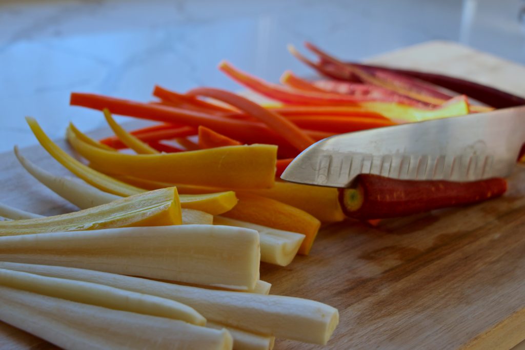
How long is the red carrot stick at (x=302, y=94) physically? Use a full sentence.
Along its longest axis, the red carrot stick at (x=302, y=94) measures 0.137m.
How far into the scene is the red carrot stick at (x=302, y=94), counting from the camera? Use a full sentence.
From the look of it, the red carrot stick at (x=302, y=94) is 0.652m from the camera.
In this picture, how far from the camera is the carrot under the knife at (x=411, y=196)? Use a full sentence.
Measured from the camera, the carrot under the knife at (x=411, y=196) is 0.544m away.
